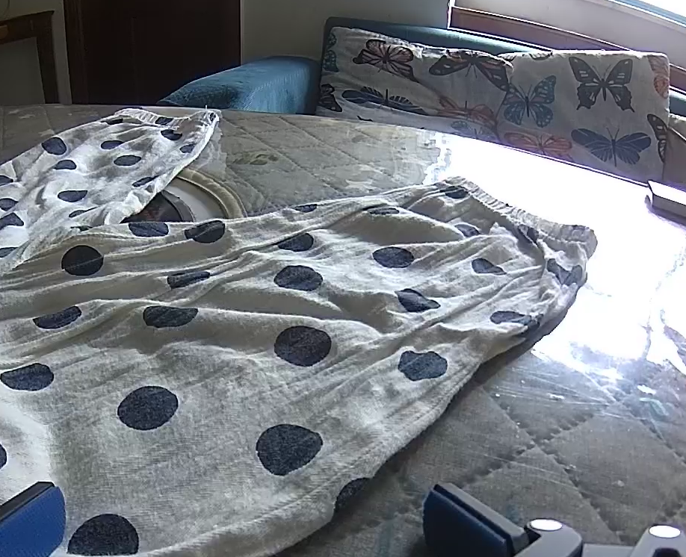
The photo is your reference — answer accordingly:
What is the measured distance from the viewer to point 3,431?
0.16 m

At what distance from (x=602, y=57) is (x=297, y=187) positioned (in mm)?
1614

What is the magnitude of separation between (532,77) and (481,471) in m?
1.71

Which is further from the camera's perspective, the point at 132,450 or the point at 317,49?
the point at 317,49

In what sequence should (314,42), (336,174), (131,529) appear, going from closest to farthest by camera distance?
(131,529)
(336,174)
(314,42)

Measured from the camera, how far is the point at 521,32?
1932mm

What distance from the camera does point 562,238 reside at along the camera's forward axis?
35.6 centimetres

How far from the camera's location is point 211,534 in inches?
5.38

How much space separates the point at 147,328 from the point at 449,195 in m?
0.22

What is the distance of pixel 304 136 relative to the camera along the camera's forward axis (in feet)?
1.65

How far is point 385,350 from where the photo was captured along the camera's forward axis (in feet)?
0.73

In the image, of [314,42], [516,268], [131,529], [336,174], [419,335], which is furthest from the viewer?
[314,42]

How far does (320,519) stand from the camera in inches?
5.87

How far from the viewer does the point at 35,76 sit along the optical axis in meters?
2.27

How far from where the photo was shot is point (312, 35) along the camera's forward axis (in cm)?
196.5

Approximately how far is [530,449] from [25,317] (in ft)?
0.73

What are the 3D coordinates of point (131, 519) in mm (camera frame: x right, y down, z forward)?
(-59, 68, 139)

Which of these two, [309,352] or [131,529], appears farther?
[309,352]

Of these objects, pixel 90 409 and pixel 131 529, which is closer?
pixel 131 529

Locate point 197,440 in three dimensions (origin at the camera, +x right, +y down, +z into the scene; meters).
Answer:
(-0.047, 0.052, 0.171)

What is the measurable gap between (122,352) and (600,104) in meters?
1.75

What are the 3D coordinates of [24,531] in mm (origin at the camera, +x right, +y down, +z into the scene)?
(-64, 51, 91)

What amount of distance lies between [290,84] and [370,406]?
152.5 centimetres
